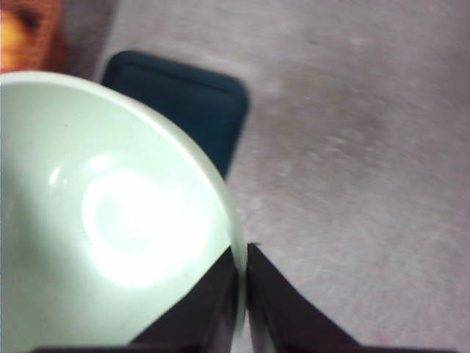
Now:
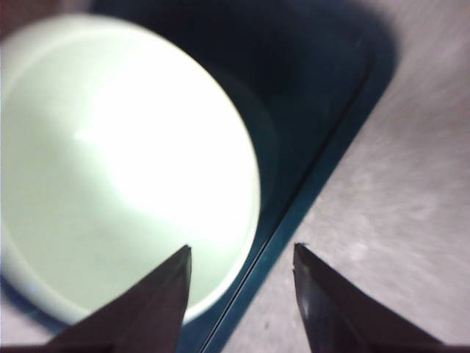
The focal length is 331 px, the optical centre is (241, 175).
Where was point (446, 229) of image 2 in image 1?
[300, 178]
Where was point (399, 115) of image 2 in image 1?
[259, 122]
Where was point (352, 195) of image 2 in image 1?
[246, 170]
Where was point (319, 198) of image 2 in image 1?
[228, 175]
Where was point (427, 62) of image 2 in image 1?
[265, 95]
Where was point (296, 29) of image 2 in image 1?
[199, 91]
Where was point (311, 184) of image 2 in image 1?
[222, 168]
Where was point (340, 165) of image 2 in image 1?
[235, 154]
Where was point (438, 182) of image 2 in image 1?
[287, 153]
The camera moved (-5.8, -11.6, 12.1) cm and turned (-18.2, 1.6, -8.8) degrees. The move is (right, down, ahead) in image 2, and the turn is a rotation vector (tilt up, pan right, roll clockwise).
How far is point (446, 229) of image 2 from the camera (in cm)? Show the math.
Same point in image 1: (300, 178)
Lens distortion: small
Without the rotation = (300, 178) rotated by (18.2, -1.6, 8.8) degrees = (300, 79)
Disparity in y = 79 - 229 = -150 px
Pixels from centre = 79 - 175 = -96 px
Depth = (focal length · move down - pixels from centre · move ahead) / disparity = (331 · (-11.6) - (-96) · 12.1) / (-150) = (-3839.6 - (-1161.6)) / (-150) = -2678 / (-150) = 17.9 cm
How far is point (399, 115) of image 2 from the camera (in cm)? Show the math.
Same point in image 1: (259, 122)
Lens distortion: small
Without the rotation = (259, 122) rotated by (18.2, -1.6, 8.8) degrees = (269, 8)
Disparity in x = 269 - 399 = -130 px
Pixels from centre = 269 - 241 = 28 px
Depth = (focal length · move right - pixels from centre · move ahead) / disparity = (331 · (-5.8) - 28 · 12.1) / (-130) = (-1919.8 - 338.8) / (-130) = -2258.6 / (-130) = 17.4 cm
